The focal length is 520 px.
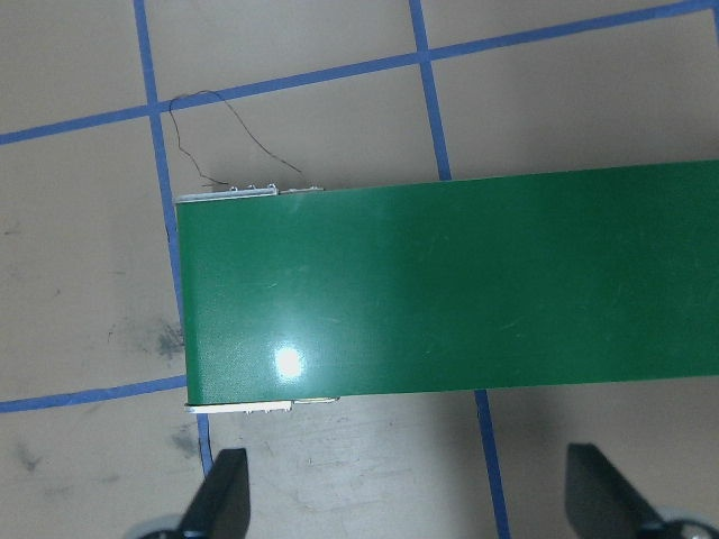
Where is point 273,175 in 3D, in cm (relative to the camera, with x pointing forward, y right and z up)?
(45.4, -7.9, 8.1)

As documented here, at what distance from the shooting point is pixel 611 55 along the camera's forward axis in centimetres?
43.6

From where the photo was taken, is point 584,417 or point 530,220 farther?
point 584,417

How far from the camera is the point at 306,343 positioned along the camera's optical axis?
38.3cm

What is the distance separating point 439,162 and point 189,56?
9.51 inches

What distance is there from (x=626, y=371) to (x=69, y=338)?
1.515 ft

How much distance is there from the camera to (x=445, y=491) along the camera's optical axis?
1.438 feet

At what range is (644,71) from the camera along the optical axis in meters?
0.433

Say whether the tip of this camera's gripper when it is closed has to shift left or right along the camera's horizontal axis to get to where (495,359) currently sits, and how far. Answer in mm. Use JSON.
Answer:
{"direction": "right", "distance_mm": 84}

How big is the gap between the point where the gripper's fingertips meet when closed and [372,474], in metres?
0.306

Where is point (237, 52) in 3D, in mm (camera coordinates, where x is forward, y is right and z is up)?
(459, -112, 191)

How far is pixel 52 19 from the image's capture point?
18.56 inches

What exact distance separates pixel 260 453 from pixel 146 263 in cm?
19.4

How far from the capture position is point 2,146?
47.2cm

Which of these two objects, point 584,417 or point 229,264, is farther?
point 584,417

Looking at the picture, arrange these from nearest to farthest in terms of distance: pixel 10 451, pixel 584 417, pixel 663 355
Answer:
pixel 663 355 < pixel 584 417 < pixel 10 451

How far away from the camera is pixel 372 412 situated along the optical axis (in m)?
0.444

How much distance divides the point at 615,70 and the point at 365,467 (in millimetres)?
397

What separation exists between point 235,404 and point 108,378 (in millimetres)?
154

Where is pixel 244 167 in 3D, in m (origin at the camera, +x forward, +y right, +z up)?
(0.456, -0.105, 0.088)

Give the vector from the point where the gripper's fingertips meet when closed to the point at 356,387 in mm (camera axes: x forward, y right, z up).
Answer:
(220, -18, -29)

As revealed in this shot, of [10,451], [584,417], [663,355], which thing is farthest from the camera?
[10,451]

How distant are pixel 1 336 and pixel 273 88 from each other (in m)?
0.332

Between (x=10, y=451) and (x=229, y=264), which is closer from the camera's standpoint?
(x=229, y=264)

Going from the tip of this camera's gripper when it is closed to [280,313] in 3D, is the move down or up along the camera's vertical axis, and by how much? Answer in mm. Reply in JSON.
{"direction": "up", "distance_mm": 25}

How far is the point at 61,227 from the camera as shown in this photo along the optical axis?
46.7cm

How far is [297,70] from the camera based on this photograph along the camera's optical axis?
45.4cm
